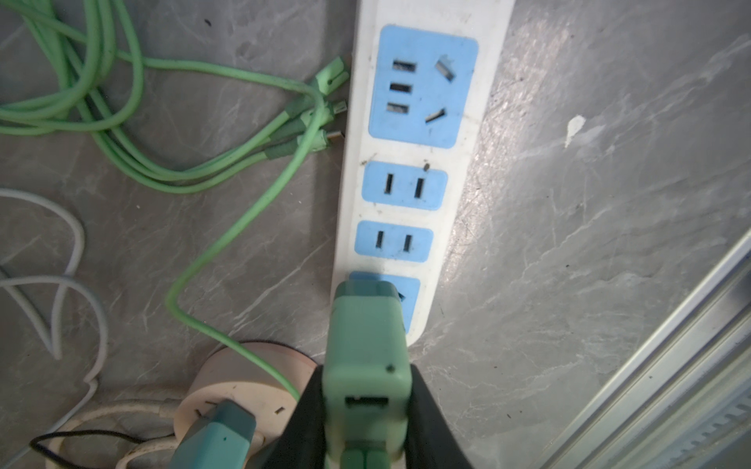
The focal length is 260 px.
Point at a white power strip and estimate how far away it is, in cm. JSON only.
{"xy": [428, 46], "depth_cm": 8.7}
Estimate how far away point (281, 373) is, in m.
0.161
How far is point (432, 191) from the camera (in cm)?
10.3
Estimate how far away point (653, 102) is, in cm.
12.2
